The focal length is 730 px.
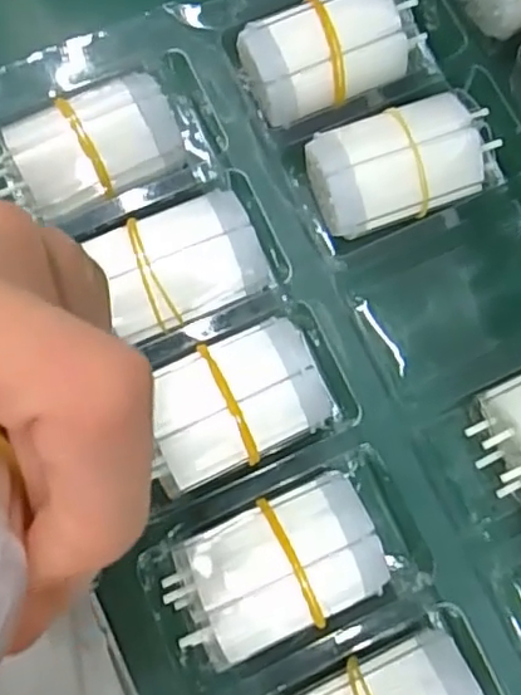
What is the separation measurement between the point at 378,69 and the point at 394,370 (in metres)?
0.11

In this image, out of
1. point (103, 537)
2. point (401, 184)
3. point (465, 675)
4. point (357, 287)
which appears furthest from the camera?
point (357, 287)

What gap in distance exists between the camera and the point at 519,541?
9.98 inches

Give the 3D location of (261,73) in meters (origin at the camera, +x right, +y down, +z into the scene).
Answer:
(0.000, -0.098, 0.251)

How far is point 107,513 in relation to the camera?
0.10 metres

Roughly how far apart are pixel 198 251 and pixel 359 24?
108 mm

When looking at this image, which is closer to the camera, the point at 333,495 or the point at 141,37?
the point at 333,495

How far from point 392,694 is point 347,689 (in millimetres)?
13

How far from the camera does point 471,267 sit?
10.72 inches

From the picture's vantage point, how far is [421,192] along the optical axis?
0.25 m

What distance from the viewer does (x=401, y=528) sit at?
0.26 meters

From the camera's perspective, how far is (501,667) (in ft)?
0.83

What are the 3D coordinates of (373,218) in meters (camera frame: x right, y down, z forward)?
(0.040, -0.045, 0.250)

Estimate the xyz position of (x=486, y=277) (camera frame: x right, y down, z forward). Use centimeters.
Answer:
(8.6, -2.7, 27.2)

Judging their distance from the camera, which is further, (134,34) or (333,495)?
(134,34)

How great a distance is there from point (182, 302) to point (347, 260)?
71 mm

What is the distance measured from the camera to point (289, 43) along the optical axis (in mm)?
249

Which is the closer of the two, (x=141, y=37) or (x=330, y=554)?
(x=330, y=554)

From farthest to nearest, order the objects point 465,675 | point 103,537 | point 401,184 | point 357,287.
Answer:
1. point 357,287
2. point 401,184
3. point 465,675
4. point 103,537

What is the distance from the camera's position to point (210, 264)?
0.787 feet

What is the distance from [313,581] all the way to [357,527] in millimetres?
20

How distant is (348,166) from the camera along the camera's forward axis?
9.52 inches

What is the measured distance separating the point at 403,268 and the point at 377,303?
1.7 centimetres
